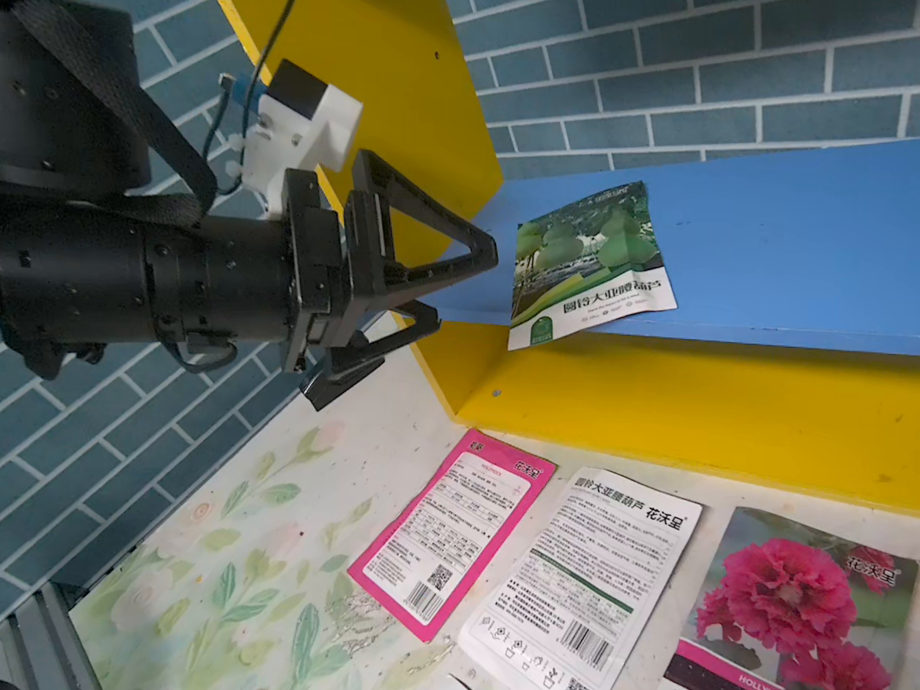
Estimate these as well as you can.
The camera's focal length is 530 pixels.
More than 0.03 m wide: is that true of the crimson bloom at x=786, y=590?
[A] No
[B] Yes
[B]

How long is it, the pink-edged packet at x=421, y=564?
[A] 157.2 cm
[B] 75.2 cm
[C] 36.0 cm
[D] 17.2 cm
[D]

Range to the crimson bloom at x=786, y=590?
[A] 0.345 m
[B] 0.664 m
[A]

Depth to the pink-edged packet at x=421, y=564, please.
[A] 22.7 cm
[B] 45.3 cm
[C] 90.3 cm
[B]

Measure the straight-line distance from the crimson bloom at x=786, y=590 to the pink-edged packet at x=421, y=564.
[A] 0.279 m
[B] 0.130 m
[A]

